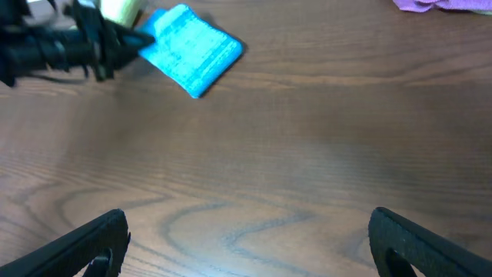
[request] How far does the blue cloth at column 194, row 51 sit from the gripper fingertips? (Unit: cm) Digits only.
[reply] 37.0
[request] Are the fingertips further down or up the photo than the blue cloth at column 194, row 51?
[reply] down
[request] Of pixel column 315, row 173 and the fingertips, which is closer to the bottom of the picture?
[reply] the fingertips
